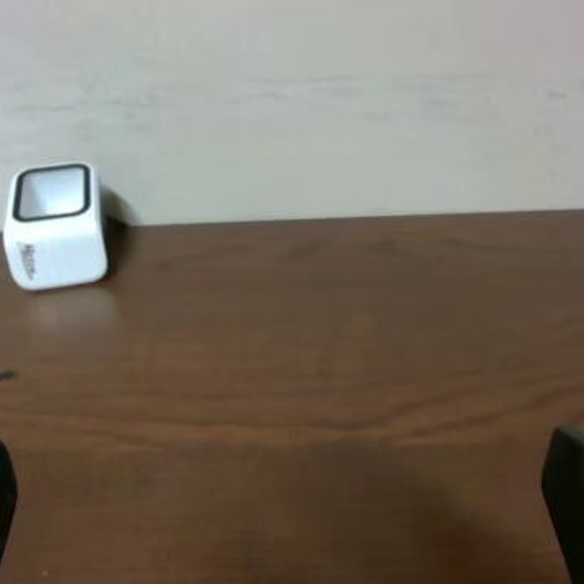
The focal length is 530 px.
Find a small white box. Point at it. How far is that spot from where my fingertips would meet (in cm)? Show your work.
Where the fingertips would meet: pixel (268, 483), depth ≈ 9.5 cm
Small white box: pixel (55, 221), depth ≈ 47.2 cm
Forward = object depth - fingertip depth = 47.2 - 9.5 = 37.7 cm
Right of the fingertips ≈ -19.2 cm
Down from the fingertips ≈ -9.6 cm
Total distance = √(forward² + right² + down²) = √(37.7² + (-19.2)² + (-9.6)²) = 43.4 cm
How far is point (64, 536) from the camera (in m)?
0.274
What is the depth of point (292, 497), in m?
0.286
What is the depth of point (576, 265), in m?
0.485
